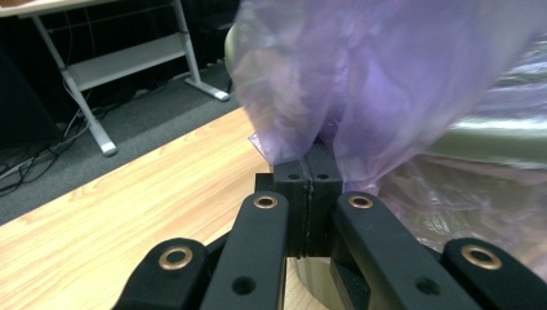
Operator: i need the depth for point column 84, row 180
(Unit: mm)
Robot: Depth: 1352 millimetres.
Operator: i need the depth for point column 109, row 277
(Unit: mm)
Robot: Depth: 259 millimetres.
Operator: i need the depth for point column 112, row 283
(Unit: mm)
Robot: Depth: 254 millimetres.
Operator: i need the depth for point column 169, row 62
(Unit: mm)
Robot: Depth: 2066 millimetres.
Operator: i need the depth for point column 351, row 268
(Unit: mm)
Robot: Depth: 72 millimetres.
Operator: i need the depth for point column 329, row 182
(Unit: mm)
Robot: Depth: 81 millimetres.
